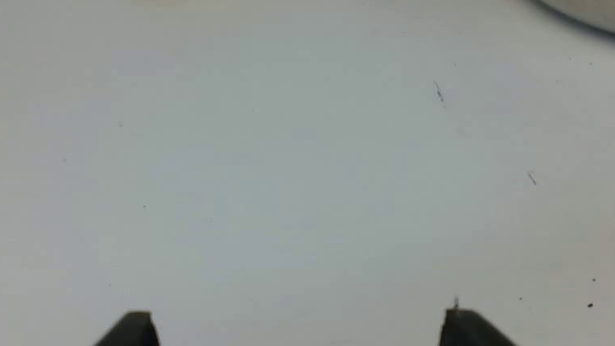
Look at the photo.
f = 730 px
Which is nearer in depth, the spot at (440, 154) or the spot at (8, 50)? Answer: Closer: the spot at (440, 154)
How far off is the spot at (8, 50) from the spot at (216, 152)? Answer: My estimate is 190mm.
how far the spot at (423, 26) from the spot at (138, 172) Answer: I get 176mm.
